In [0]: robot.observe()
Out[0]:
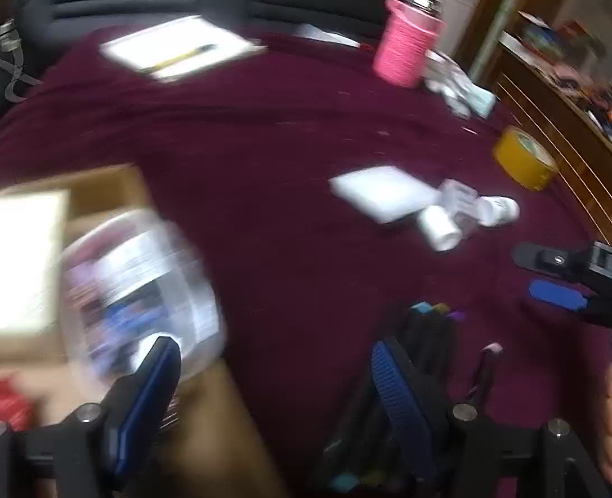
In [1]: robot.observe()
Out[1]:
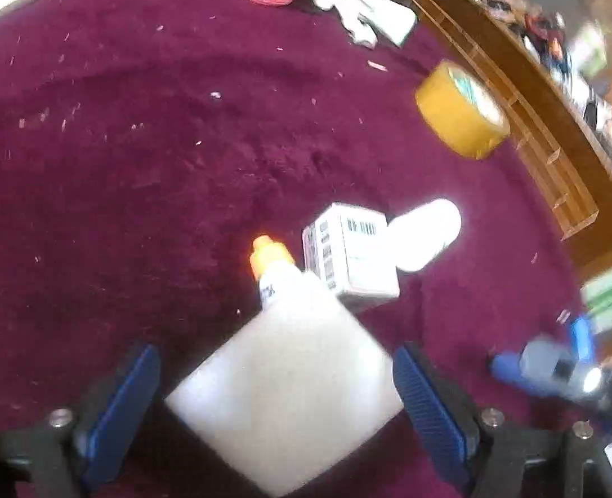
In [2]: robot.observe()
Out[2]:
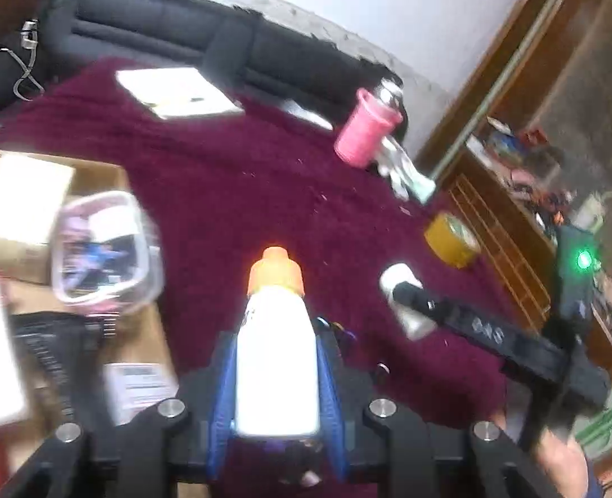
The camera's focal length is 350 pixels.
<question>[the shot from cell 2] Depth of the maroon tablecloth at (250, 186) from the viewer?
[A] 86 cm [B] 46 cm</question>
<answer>B</answer>
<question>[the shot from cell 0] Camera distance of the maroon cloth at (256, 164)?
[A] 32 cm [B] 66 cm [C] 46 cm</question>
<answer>A</answer>
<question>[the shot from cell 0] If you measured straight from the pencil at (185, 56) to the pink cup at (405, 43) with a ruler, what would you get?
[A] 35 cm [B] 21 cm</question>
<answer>A</answer>
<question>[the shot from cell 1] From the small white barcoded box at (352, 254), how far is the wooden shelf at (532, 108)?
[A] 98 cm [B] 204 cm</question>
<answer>A</answer>
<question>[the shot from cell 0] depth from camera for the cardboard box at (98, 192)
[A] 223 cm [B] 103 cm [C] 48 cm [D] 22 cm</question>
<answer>D</answer>
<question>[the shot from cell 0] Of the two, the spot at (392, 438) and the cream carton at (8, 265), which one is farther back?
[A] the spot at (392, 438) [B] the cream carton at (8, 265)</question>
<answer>A</answer>
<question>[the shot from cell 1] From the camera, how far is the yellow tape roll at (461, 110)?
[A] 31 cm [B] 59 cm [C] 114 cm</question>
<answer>A</answer>
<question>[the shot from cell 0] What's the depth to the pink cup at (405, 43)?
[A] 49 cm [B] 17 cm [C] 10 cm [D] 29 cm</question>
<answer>A</answer>
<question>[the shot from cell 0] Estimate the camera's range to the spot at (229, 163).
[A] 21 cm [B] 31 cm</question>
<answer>B</answer>
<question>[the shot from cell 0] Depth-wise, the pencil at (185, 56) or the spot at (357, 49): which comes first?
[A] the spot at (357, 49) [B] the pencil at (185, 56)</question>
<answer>B</answer>
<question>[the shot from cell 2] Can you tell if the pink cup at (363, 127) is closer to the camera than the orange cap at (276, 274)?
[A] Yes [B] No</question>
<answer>B</answer>
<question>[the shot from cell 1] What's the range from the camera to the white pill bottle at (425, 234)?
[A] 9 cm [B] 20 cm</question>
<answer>B</answer>
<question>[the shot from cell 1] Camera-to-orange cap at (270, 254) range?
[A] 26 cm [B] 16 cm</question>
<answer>B</answer>
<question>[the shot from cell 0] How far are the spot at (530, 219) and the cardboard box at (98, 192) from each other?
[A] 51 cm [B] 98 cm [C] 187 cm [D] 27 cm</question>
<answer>A</answer>
